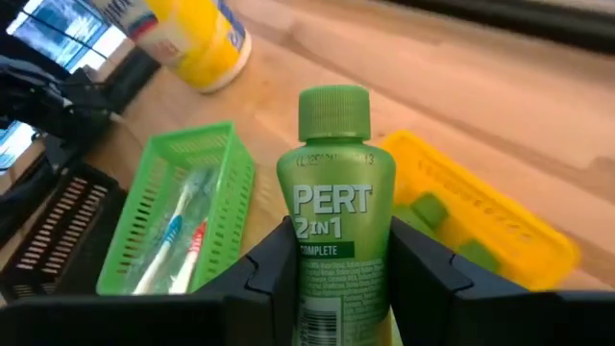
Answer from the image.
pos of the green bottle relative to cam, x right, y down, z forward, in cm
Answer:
(0.6, 0.0, 8.5)
